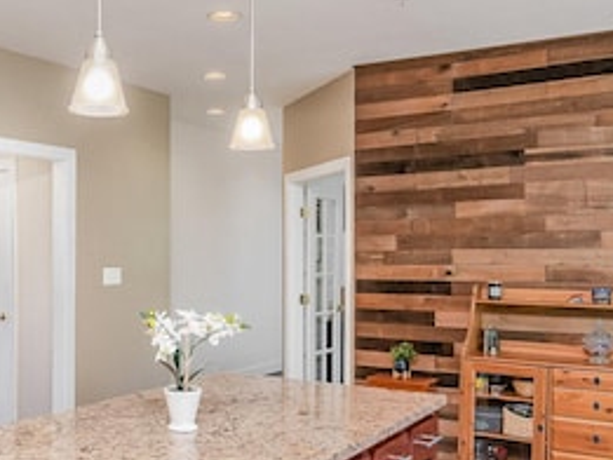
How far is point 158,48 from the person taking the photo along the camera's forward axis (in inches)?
187

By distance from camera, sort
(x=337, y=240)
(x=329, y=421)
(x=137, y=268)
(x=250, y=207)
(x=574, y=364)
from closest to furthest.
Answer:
(x=329, y=421) → (x=574, y=364) → (x=137, y=268) → (x=337, y=240) → (x=250, y=207)

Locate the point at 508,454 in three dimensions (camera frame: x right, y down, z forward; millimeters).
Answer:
(1097, 1255, 4722)

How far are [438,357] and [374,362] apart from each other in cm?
41

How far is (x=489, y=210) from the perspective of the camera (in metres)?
5.13

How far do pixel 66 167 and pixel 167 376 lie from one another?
1921 millimetres

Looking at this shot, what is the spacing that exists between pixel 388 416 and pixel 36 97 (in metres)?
3.26

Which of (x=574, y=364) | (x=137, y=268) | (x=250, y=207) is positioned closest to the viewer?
(x=574, y=364)

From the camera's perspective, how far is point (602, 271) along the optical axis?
485 cm

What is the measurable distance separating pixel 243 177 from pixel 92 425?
6108mm

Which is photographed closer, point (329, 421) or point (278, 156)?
point (329, 421)

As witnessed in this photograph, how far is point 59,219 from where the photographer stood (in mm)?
5139

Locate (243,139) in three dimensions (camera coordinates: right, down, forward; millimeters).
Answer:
(-230, -315, 2879)

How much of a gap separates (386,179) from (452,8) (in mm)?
1378

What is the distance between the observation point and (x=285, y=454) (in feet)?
6.90

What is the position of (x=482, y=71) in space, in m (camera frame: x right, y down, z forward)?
(1.02, -0.94, 5.16)

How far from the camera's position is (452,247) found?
5207 mm

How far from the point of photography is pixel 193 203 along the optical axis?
24.5 feet

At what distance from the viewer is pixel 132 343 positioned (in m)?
5.70

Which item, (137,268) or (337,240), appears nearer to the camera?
(137,268)

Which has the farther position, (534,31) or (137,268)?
(137,268)

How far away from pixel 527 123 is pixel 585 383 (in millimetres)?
1534

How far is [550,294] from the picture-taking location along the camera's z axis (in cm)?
480
